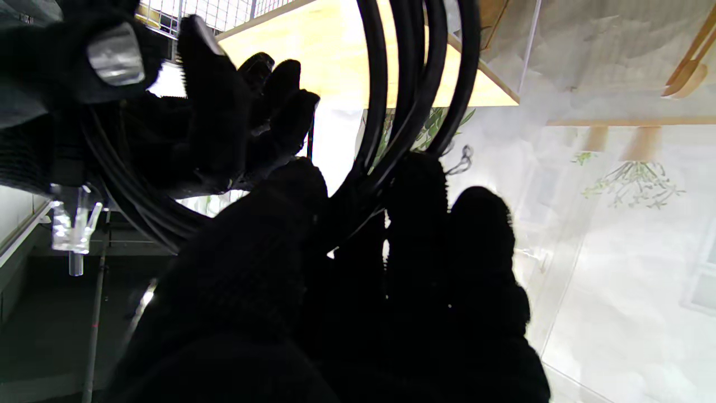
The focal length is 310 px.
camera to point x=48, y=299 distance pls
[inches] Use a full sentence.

The estimated depth of point x=48, y=299 from the camera is 143.8 inches.

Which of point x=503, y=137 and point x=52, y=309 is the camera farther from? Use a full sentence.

From the camera's viewpoint, the farther of point x=503, y=137 and point x=52, y=309 is point x=52, y=309.

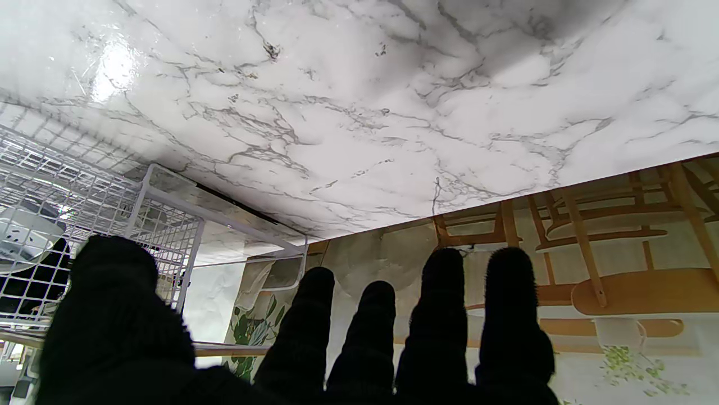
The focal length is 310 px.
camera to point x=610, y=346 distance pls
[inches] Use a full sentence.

The estimated depth of point x=610, y=346 from the camera is 14.9 inches.

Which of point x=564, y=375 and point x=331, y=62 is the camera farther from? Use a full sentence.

From the camera's viewpoint, the farther of point x=564, y=375 and point x=331, y=62 is point x=564, y=375.

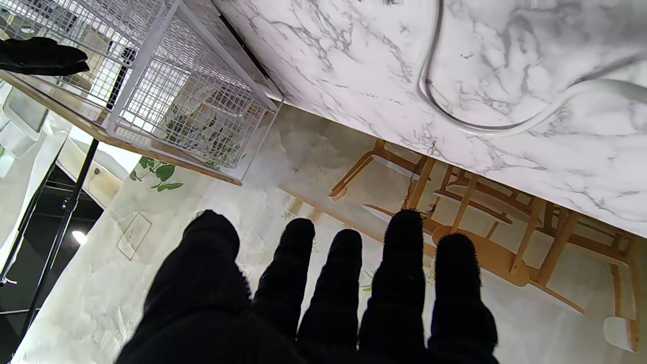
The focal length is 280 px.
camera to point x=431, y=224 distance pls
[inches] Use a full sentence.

The estimated depth of point x=431, y=224 from the camera is 22.9 inches.

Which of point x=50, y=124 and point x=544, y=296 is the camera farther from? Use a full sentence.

From the camera's viewpoint, the farther of point x=50, y=124 and point x=544, y=296 is point x=50, y=124.

